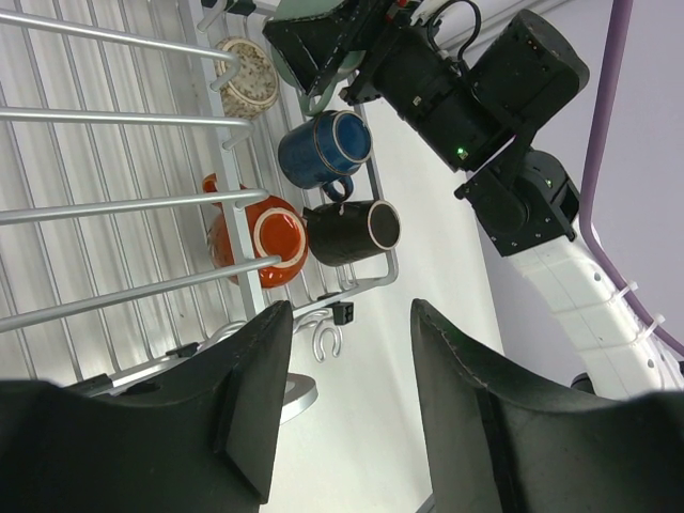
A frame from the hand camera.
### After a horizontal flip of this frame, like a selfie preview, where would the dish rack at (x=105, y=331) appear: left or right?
right

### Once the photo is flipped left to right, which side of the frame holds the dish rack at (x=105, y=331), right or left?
right

